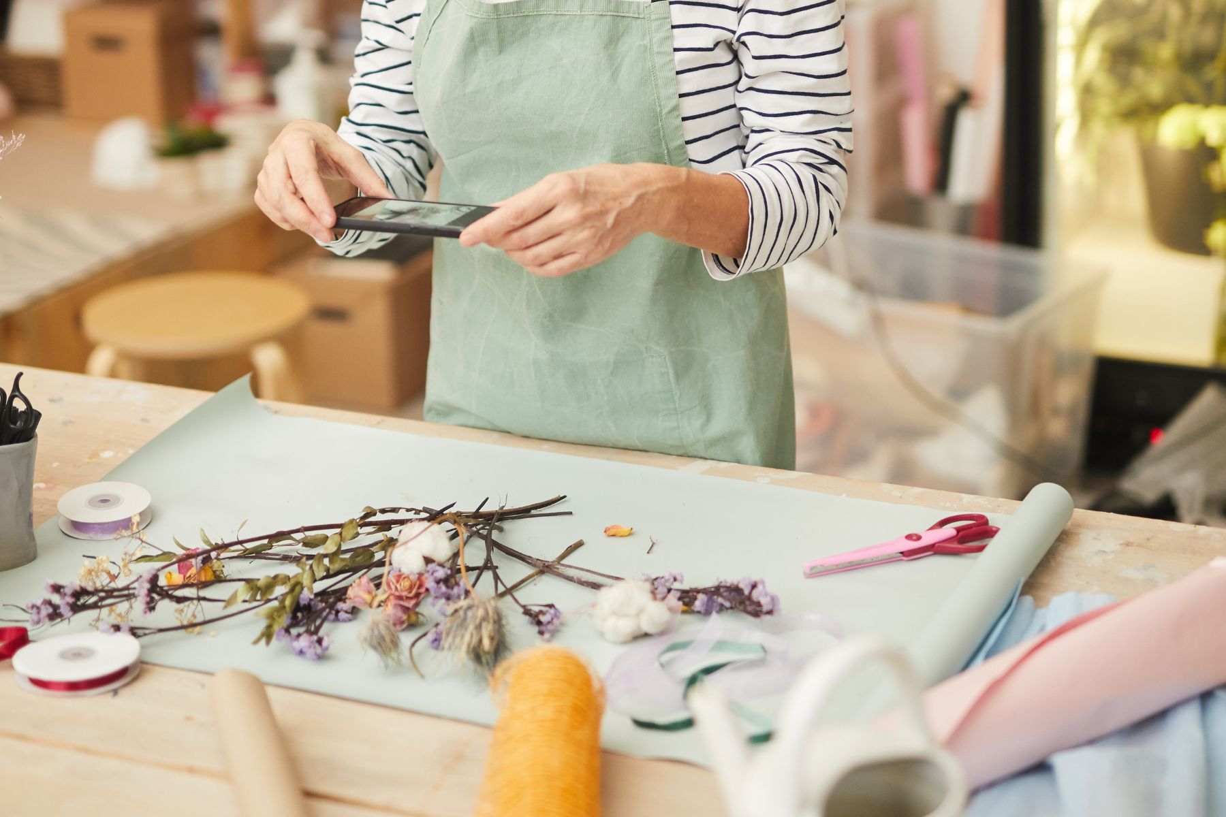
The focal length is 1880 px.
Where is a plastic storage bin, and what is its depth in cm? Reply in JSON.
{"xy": [939, 361], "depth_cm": 326.5}
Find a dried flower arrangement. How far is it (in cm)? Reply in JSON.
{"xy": [379, 588], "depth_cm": 149.9}
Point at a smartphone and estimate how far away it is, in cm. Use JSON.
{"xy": [407, 216], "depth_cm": 161.1}
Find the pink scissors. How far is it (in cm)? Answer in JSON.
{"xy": [913, 545], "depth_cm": 156.6}
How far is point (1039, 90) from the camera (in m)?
3.206
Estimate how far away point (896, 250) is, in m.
3.307
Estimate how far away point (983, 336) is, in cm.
319.5
